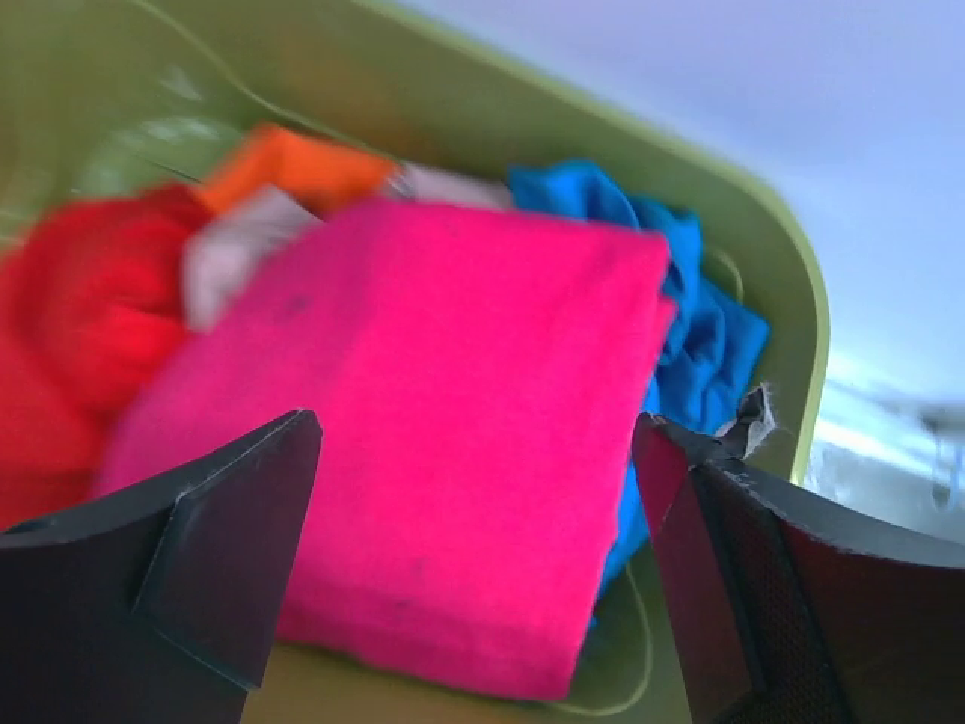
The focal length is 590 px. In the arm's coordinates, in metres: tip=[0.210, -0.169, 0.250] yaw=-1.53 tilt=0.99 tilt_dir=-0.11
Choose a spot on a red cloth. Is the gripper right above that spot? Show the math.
Red cloth: pixel (92, 320)
Where the gripper would land: (430, 428)
Error right in the picture: about -0.136 m
Error up in the picture: about 0.044 m
Picture right, in the arm's axes = (cos(yaw), sin(yaw)) = (cos(-1.53), sin(-1.53)) = (0.041, -0.999)
Picture up, in the arm's axes = (-sin(yaw), cos(yaw)) = (0.999, 0.041)
Move = error right * picture right + error up * picture up = -0.136 * (0.041, -0.999) + 0.044 * (0.999, 0.041) = (0.038, 0.138) m
Goal = tip + move = (0.210, -0.169) + (0.038, 0.138) = (0.248, -0.031) m
Length of the move = sqrt(0.038^2 + 0.138^2) = 0.143 m
Lined up (within 0.02 m)? 0.143 >= 0.02, so no
